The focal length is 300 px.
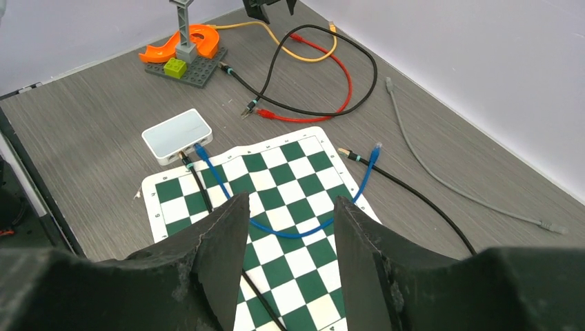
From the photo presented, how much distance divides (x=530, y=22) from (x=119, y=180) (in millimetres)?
725

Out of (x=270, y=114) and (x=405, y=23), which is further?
(x=405, y=23)

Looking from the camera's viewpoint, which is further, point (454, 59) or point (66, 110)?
point (454, 59)

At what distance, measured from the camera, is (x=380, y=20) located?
69.1cm

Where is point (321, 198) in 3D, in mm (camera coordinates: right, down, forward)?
(45, 55, 503)

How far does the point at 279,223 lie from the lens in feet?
1.542

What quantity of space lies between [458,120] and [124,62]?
2.359 feet

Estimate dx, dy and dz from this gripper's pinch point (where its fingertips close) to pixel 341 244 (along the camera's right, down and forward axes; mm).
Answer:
(21, 14, -32)

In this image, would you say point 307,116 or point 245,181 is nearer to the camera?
point 245,181

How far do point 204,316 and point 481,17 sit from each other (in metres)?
0.663

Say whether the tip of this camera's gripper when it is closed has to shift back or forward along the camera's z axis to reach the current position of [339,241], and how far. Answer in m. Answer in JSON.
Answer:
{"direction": "back", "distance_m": 0.027}

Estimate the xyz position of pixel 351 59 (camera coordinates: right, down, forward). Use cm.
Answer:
(13.6, -25.3, 70.5)

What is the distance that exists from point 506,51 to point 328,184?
406 mm

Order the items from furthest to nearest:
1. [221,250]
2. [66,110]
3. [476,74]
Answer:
1. [476,74]
2. [66,110]
3. [221,250]

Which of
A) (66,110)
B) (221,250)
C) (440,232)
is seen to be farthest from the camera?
(66,110)

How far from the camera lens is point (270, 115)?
0.576 metres

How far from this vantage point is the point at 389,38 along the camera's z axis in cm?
69.7

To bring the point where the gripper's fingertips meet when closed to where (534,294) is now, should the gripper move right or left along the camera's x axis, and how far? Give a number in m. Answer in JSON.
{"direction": "right", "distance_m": 0.029}

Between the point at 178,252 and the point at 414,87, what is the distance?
0.703 m

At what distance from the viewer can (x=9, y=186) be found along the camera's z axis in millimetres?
439

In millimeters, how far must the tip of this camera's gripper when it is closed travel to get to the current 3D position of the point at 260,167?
377

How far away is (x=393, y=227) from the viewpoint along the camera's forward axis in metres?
0.490

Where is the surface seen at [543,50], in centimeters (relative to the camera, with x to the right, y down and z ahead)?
(42.0, -19.5, 49.8)

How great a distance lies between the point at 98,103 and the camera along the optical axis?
0.559 metres

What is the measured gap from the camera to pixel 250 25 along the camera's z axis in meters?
0.734

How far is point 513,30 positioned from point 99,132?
0.748 metres

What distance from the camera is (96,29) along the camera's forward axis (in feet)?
2.055
